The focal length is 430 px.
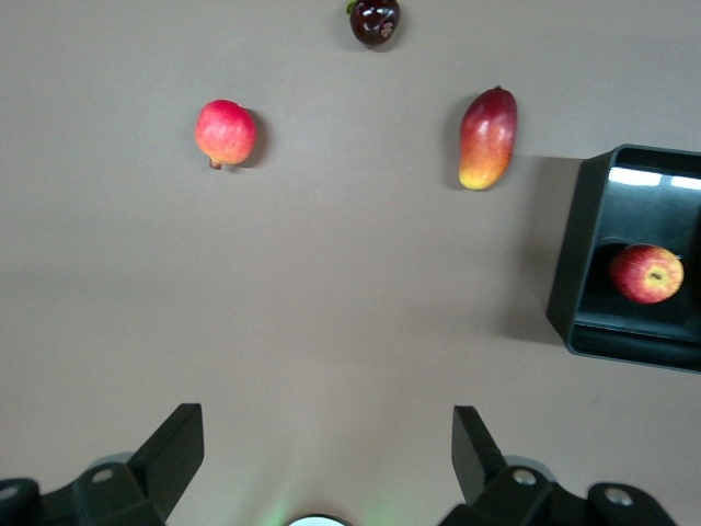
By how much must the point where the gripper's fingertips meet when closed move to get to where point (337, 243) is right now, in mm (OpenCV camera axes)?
(-13, -96, 439)

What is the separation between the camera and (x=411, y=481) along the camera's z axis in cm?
66.3

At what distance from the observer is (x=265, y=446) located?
679 mm

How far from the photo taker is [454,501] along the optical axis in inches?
26.03

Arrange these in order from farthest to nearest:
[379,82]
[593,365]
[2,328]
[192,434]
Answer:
[2,328] > [593,365] > [379,82] > [192,434]

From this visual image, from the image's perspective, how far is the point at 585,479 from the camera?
0.632m

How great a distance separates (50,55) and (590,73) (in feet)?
2.391

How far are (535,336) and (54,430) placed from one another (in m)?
0.794

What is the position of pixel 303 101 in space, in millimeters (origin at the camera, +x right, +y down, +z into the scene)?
(-68, -224, 571)

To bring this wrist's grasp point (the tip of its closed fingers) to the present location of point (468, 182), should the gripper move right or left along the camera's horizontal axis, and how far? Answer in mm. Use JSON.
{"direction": "right", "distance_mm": 154}

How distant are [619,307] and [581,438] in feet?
0.671

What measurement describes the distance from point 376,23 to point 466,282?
349 millimetres

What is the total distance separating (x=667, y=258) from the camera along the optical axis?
50.1 centimetres

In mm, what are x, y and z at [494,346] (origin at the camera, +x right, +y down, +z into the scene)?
(202, 114, 608)

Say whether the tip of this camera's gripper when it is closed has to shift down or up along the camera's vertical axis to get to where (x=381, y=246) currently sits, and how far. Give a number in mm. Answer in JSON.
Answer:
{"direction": "up", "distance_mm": 93}

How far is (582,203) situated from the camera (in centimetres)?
52.2

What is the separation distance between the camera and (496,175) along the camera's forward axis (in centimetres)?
52.7

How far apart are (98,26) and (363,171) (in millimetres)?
416

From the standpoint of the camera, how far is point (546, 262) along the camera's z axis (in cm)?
58.0

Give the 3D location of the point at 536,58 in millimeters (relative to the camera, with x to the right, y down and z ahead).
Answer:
(230, -264, 532)

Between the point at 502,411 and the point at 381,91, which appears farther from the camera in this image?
the point at 502,411

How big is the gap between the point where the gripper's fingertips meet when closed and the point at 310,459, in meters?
0.569

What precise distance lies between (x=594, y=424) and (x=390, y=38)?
2.003 feet

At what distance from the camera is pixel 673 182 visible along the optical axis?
1.779ft

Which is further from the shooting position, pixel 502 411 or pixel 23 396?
pixel 23 396

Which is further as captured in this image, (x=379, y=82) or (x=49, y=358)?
(x=49, y=358)

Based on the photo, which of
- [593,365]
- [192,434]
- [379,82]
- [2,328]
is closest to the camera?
[192,434]
